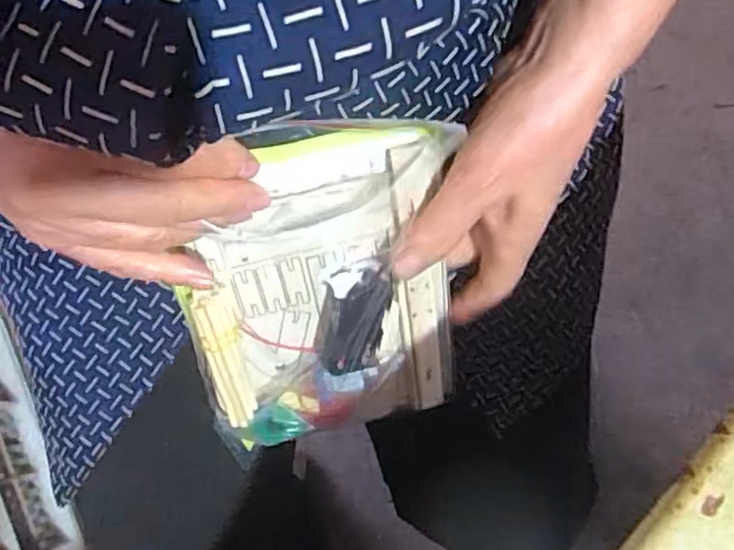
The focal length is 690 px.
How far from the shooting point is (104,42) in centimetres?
14.6

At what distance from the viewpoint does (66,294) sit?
0.370 m

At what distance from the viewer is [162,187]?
265 millimetres

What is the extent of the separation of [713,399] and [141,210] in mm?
852

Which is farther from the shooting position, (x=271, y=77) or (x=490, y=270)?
(x=490, y=270)

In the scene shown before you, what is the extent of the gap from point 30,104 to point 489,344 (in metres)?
0.317

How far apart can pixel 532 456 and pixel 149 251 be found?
1.191ft

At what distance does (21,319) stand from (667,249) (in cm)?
86.7

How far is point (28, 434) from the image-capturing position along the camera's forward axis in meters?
0.595

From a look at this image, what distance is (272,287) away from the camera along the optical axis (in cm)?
35.8

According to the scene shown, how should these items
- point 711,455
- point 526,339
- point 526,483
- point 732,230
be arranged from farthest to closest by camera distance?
1. point 732,230
2. point 526,483
3. point 526,339
4. point 711,455

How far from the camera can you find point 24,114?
0.159m

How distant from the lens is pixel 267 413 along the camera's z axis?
402 mm

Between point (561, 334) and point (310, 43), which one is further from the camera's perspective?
point (561, 334)

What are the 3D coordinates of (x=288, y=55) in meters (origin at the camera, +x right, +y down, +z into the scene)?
(-0.018, -0.049, 0.154)

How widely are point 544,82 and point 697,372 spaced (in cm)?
75.2

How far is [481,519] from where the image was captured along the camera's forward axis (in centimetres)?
53.3

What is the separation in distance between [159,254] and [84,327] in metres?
0.116

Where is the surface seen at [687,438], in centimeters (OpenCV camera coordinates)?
(40.4, 20.7, 90.0)

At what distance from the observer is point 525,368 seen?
427 millimetres

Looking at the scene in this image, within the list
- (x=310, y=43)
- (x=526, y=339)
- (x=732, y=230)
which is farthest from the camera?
(x=732, y=230)

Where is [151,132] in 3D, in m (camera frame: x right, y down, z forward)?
(-0.048, -0.032, 0.150)

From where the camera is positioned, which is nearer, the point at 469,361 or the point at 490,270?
the point at 490,270
